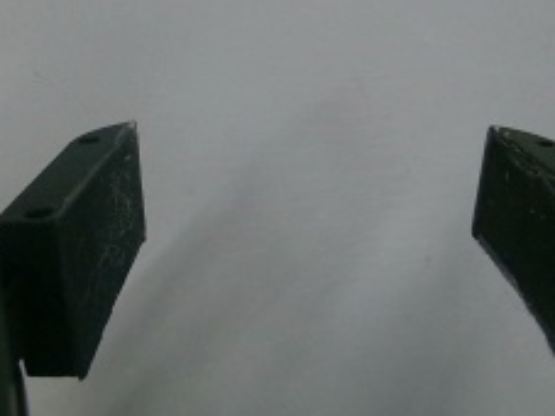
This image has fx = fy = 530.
How far is pixel (514,3) from me, looking through this camera?
Estimated at 168 mm.
Give me the direct distance from pixel (314,118) to pixel (199,1).
approx 50 mm
does pixel (267,409) sit closer to the lens than pixel (482,113) does
(yes/no)
Yes.
At what distance from the camera does pixel (248,130) appear?
The camera is 149 mm from pixel (248,130).
